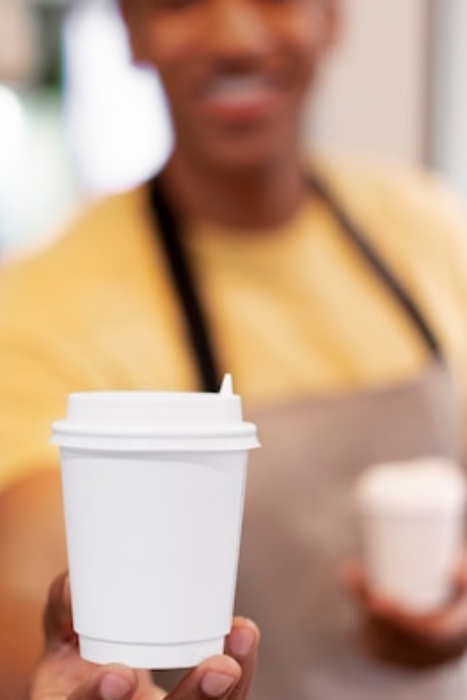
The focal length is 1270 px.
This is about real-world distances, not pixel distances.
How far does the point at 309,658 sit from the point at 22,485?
173 mm

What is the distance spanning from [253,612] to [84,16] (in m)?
0.64

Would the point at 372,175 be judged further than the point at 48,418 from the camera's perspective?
Yes

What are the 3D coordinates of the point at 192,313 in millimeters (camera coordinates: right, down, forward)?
(-16, -15, 511)

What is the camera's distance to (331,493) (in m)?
0.58

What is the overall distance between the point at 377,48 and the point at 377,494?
0.36 meters

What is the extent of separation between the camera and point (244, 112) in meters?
0.38

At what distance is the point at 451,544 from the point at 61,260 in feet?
0.81

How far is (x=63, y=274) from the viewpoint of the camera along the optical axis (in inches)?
20.1

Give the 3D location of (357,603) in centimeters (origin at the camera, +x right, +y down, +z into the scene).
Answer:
(6, 11, 58)

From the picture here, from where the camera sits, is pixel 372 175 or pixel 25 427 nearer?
pixel 25 427

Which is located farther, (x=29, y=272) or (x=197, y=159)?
(x=29, y=272)

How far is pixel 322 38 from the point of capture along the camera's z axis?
0.50 meters

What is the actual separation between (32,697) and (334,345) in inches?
14.9

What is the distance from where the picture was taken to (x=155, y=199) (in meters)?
0.49

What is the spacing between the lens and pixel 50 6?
33.9 inches

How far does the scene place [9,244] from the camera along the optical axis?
0.84m

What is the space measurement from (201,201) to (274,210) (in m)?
0.06

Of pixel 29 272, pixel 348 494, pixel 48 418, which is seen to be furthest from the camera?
pixel 348 494

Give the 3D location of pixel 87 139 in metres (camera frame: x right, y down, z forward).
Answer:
(-0.09, -0.13, 0.79)

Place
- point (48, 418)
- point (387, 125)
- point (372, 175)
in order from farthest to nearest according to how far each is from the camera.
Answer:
point (387, 125) > point (372, 175) > point (48, 418)

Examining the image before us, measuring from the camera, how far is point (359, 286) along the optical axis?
591 millimetres

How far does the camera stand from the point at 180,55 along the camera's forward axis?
0.38m
